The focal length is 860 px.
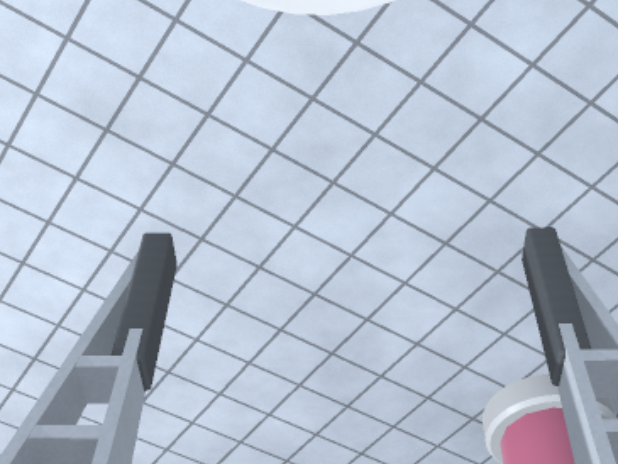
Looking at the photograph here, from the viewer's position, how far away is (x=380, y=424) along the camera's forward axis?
0.62 meters

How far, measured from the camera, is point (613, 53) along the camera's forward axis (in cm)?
41.3

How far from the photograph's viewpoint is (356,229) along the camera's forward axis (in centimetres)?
49.7

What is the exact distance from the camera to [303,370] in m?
0.58

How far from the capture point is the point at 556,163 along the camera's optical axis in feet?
1.51

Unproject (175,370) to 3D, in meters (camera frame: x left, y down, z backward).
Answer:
(0.089, 0.092, -0.587)

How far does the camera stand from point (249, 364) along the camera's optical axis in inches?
22.84

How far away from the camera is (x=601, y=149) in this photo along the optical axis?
452 millimetres

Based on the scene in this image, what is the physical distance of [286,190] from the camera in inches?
18.89

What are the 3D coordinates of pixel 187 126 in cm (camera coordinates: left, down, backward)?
(6.4, -5.6, -45.4)

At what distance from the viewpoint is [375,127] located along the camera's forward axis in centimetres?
44.9
